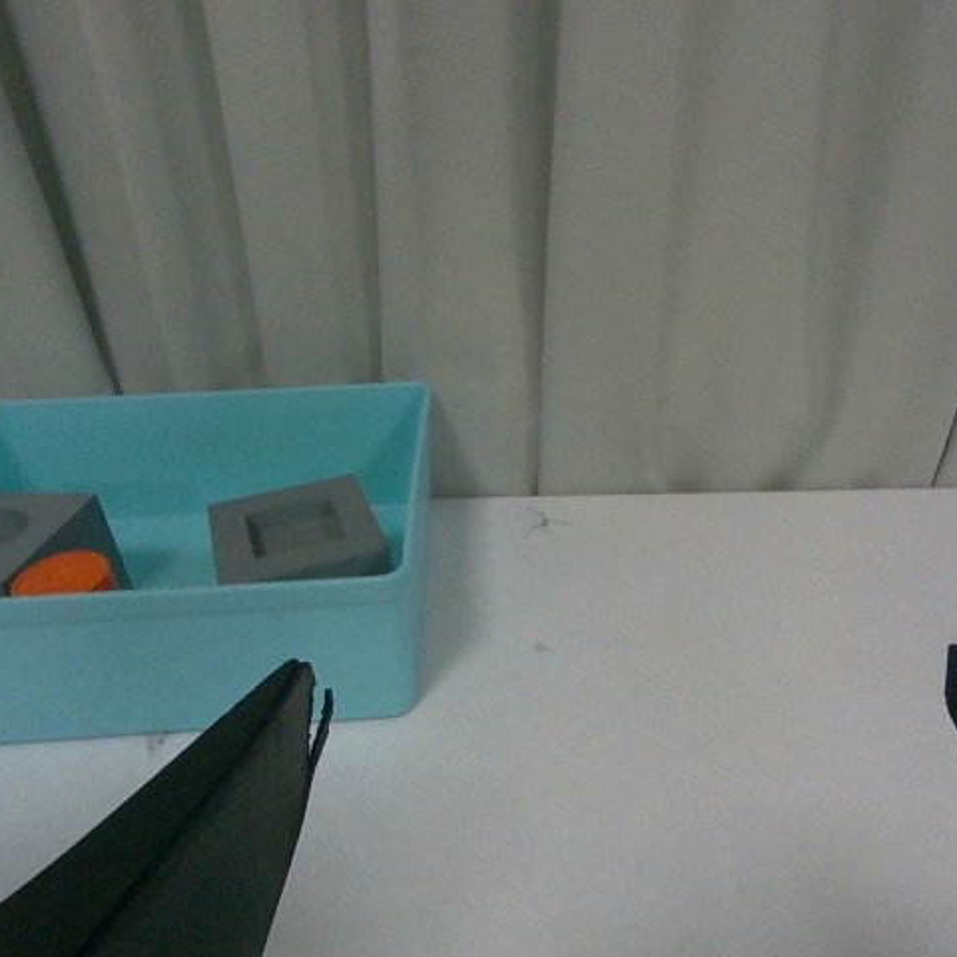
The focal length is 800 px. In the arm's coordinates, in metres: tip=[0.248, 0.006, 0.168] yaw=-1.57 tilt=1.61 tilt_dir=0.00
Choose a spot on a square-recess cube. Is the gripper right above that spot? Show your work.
Square-recess cube: pixel (314, 529)
Where the gripper would land: below the image
Offset right in the image ≈ -0.143 m
Offset up in the image ≈ 0.324 m
Image right, in the arm's axes = (cos(yaw), sin(yaw)) = (cos(-1.57), sin(-1.57)) = (0.001, -1.000)
Image up, in the arm's axes = (-sin(yaw), cos(yaw)) = (1.000, 0.001)
Move = offset right · image right + offset up · image up = -0.143 · (0.001, -1.000) + 0.324 · (1.000, 0.001) = (0.324, 0.143) m
Target = tip + move = (0.248, 0.006) + (0.324, 0.143) = (0.572, 0.149) m
Distance to move = √(0.324² + 0.143²) = 0.354 m
Lined up (within 0.02 m)? 0.354 ≥ 0.02, so no
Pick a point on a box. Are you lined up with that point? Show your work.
Box: pixel (150, 658)
Where the gripper would land: below the image
Offset right in the image ≈ -0.205 m
Offset up in the image ≈ 0.231 m
Image right, in the arm's axes = (cos(yaw), sin(yaw)) = (cos(-1.57), sin(-1.57)) = (0.001, -1.000)
Image up, in the arm's axes = (-sin(yaw), cos(yaw)) = (1.000, 0.001)
Move = offset right · image right + offset up · image up = -0.205 · (0.001, -1.000) + 0.231 · (1.000, 0.001) = (0.231, 0.205) m
Target = tip + move = (0.248, 0.006) + (0.231, 0.205) = (0.479, 0.211) m
Distance to move = √(0.231² + 0.205²) = 0.309 m
Lined up (within 0.02 m)? 0.309 ≥ 0.02, so no
